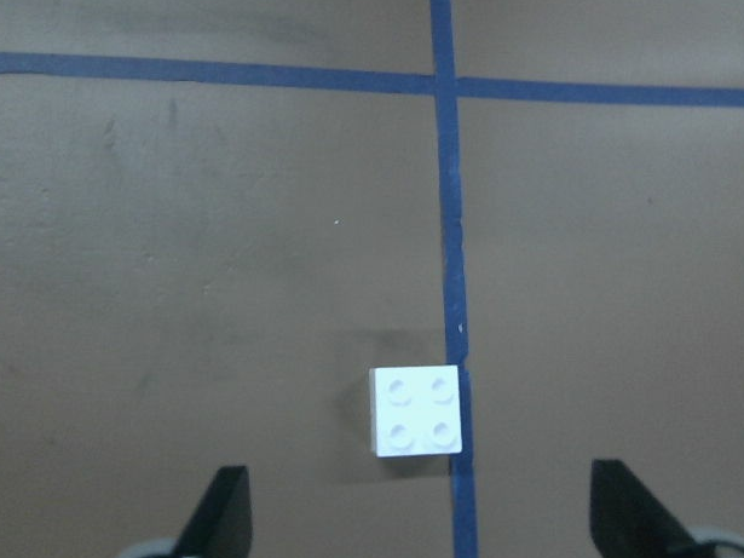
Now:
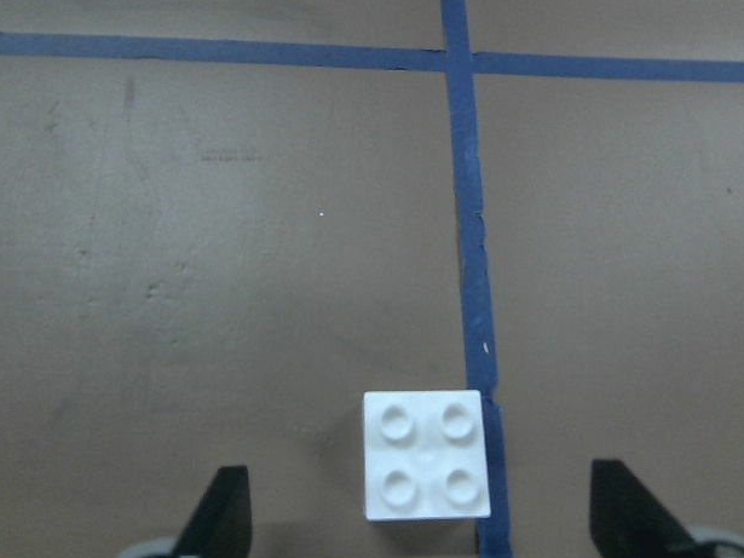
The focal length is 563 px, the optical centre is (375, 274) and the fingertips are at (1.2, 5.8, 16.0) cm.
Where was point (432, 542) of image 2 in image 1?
[418, 468]
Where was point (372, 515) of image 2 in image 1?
[381, 453]
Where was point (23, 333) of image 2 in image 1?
[107, 322]
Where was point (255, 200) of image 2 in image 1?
[283, 210]
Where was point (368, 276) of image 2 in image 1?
[373, 273]
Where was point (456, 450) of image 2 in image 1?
[440, 409]
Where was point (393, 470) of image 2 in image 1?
[396, 424]
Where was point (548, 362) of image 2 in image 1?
[506, 338]
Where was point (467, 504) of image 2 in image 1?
[446, 445]
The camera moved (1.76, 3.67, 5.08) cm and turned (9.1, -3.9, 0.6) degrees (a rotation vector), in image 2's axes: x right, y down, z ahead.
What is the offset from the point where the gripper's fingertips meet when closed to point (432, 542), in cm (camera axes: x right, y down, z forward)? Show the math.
In image 1: (418, 468)
Lens distortion: small
Without the rotation = (418, 468) rotated by (-9.1, 3.9, -0.6) degrees = (464, 576)
Shift in y = 576 - 542 = 34 px
Pixels from centre = 576 - 274 = 302 px
Depth = (focal length * move down - pixels from centre * move ahead) / shift = (563 * 3.67 - 302 * 5.08) / 34 = (2066.21 - 1534.16) / 34 = 532.05 / 34 = 15.6 cm
Right of the camera = (x - centre x) * depth / focal length = (432 - 375) * 15.6 / 563 = 1.6 cm
Down from the camera = (y - centre y) * depth / focal length = (542 - 274) * 15.6 / 563 = 7.4 cm
From the fingertips = (right, down, depth) - fingertips = (1.6, 7.4, 15.6) - (1.2, 5.8, 16.0) = (0.4, 1.6, -0.4) cm
Would the fingertips close on that exact spot? no
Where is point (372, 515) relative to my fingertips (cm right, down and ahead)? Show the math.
In image 1: (381, 453)
Lens distortion: small
Without the rotation = (381, 453) rotated by (-9.1, 3.9, -0.6) degrees = (424, 558)
Shift in x = 424 - 372 = 52 px
Pixels from centre = 424 - 375 = 49 px
Depth = (focal length * move right - pixels from centre * move ahead) / shift = (563 * 1.76 - 49 * 5.08) / 52 = (990.88 - 248.92) / 52 = 741.96 / 52 = 14.3 cm
Right of the camera = (x - centre x) * depth / focal length = (372 - 375) * 14.3 / 563 = -0.1 cm
Down from the camera = (y - centre y) * depth / focal length = (515 - 274) * 14.3 / 563 = 6.1 cm
From the fingertips = (right, down, depth) - fingertips = (-0.1, 6.1, 14.3) - (1.2, 5.8, 16.0) = (-1.3, 0.3, -1.7) cm
Would the fingertips close on that exact spot? yes
